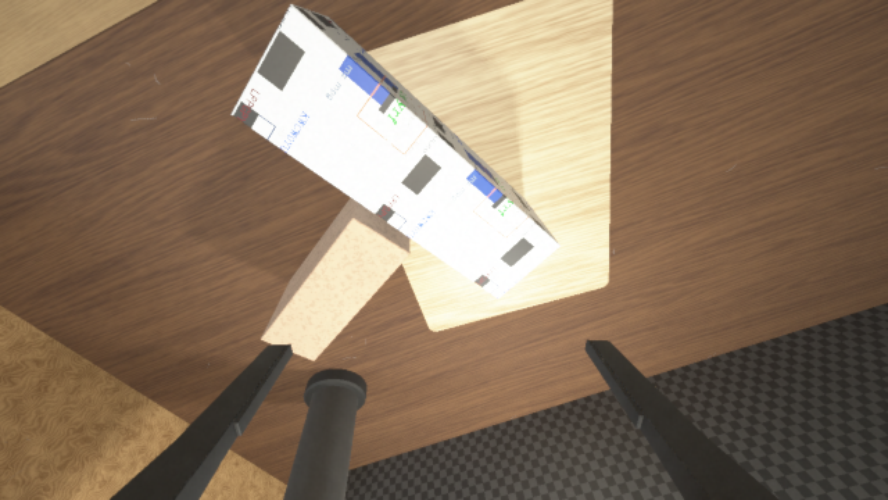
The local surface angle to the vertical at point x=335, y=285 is 90°.
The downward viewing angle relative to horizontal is 57°.
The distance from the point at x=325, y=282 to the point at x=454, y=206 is 131 mm.
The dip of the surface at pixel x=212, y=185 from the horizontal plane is 0°.
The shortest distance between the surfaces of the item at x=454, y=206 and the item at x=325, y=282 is 16 mm.
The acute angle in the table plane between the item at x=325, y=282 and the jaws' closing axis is 50°.
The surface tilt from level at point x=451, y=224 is 0°.
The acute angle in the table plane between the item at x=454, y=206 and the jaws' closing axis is 42°.
